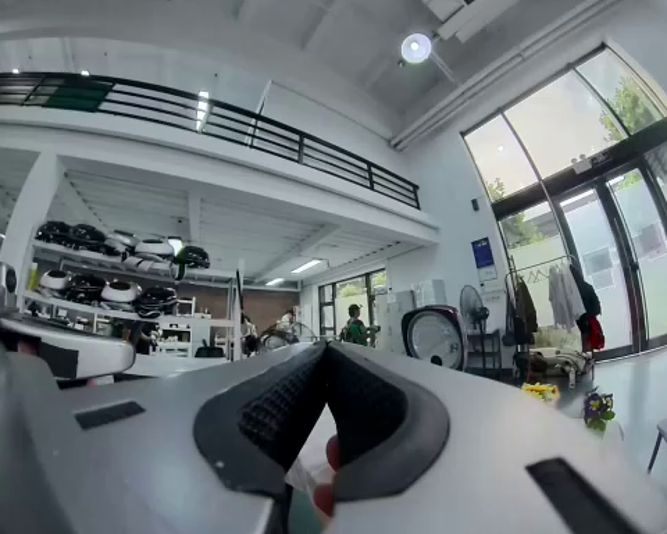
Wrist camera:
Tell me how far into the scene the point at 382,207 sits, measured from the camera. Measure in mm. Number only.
2789
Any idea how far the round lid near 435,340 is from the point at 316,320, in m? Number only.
6.121
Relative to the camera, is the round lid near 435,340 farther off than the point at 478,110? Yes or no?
No
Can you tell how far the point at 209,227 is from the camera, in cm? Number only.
302.5
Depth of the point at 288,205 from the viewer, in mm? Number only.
2121
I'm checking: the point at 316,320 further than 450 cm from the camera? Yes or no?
Yes
